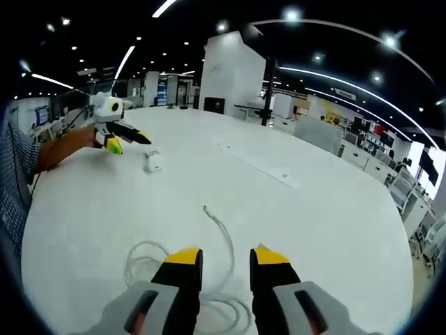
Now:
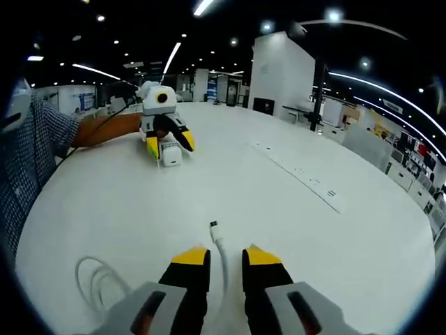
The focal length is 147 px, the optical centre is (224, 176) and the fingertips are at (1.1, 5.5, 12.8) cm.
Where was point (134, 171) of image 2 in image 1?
[105, 183]
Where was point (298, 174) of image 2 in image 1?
[260, 166]
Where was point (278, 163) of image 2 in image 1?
[239, 158]
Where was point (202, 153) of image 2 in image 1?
[166, 157]
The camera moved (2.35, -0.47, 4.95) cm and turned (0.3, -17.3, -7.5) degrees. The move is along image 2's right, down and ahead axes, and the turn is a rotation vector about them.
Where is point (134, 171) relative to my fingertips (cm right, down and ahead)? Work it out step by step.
Match in image 1: (105, 183)
Lens distortion: too large to triangulate
Depth by eye ≈ 23.8 cm
Right of the camera ≈ -16.8 cm
Down from the camera ≈ -0.9 cm
Offset = (right, down, depth) - fingertips = (-16.8, -0.9, 23.8) - (1.1, 5.5, 12.8) = (-17.9, -6.4, 11.0) cm
Between the fingers? no
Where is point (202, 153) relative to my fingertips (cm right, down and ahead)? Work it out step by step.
Match in image 1: (166, 157)
Lens distortion: too large to triangulate
Depth by eye ≈ 32.5 cm
Right of the camera ≈ -5.0 cm
Down from the camera ≈ -5.2 cm
Offset = (right, down, depth) - fingertips = (-5.0, -5.2, 32.5) - (1.1, 5.5, 12.8) = (-6.1, -10.7, 19.7) cm
Between the fingers? no
